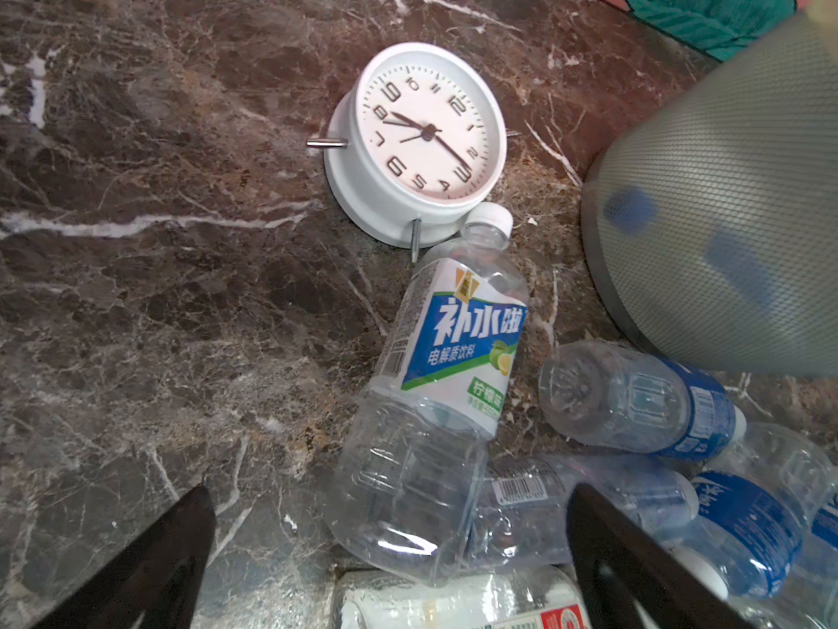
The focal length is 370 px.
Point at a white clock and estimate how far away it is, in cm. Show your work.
Location: (414, 156)
Edges: (356, 223), (473, 69)
Size in pixels = sqrt((473 - 356)**2 + (223 - 69)**2) = 193 px
True size ~ 11.7 cm
Depth = focal length * true size / size in pixels = 370 * 11.7 / 193 = 22.4 cm
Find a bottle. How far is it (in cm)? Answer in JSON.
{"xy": [403, 491], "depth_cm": 16.7}
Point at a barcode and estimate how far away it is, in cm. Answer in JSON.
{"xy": [525, 488], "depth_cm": 20.1}
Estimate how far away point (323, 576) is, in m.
0.206
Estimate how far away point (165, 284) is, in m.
0.206
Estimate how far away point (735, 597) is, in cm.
24.9
